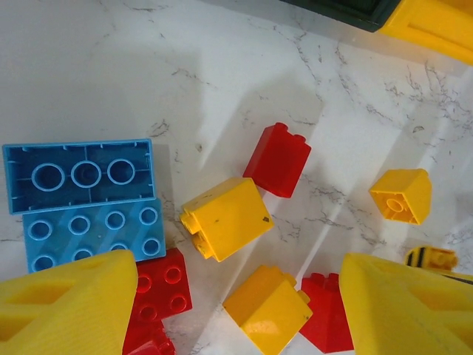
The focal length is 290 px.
After the wrist spins the camera 180 degrees about its viewing axis, where does the blue lego at <52, 177> appear, left or right? Answer in JSON.
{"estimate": "right"}
Turn this picture upside down. Is the yellow lego at <229, 216> then on the left or right of the blue lego at <52, 177>? Answer in JSON.
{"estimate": "left"}
